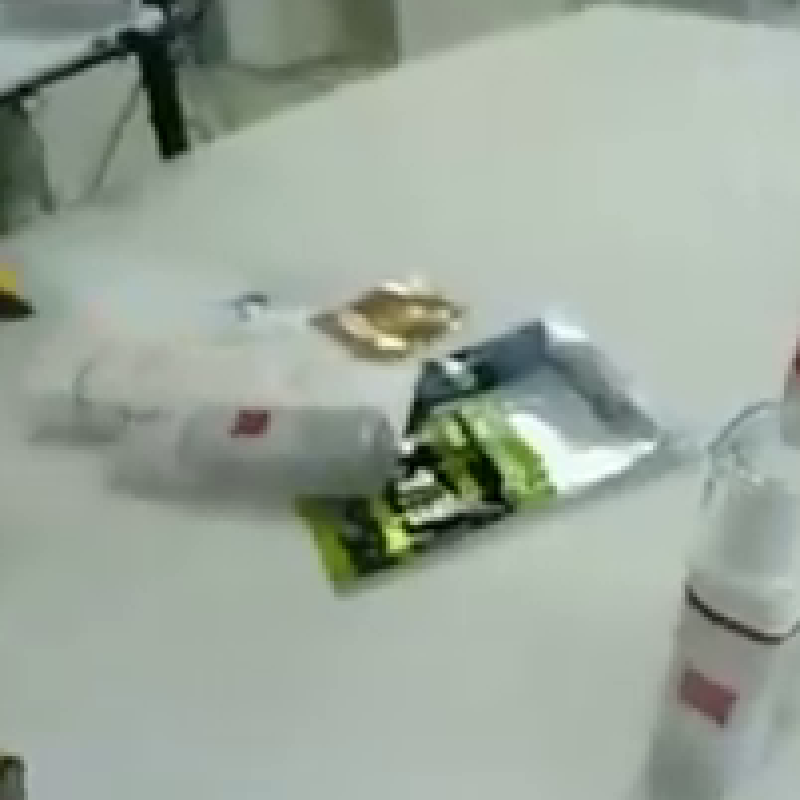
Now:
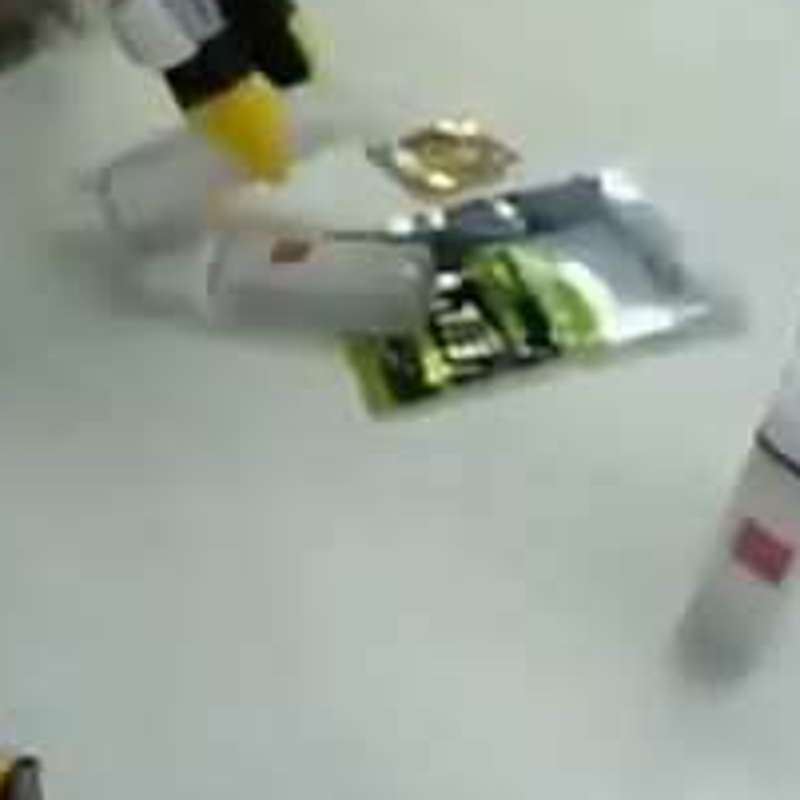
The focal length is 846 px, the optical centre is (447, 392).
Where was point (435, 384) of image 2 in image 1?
[395, 553]
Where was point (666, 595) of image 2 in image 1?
[630, 734]
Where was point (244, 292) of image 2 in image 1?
[206, 475]
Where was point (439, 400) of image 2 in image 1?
[400, 568]
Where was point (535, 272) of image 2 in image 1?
[486, 429]
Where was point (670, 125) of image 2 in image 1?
[612, 256]
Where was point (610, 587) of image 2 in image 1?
[575, 733]
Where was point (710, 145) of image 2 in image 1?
[652, 271]
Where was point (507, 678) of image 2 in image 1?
out of view
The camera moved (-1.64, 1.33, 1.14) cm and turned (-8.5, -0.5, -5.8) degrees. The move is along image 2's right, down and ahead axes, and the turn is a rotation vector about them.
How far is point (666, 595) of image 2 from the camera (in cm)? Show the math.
Same point in image 1: (630, 734)
Lens distortion: too large to triangulate
Depth: about 24.4 cm
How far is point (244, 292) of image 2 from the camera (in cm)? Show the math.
Same point in image 1: (206, 475)
Lens distortion: too large to triangulate
Depth: about 32.7 cm
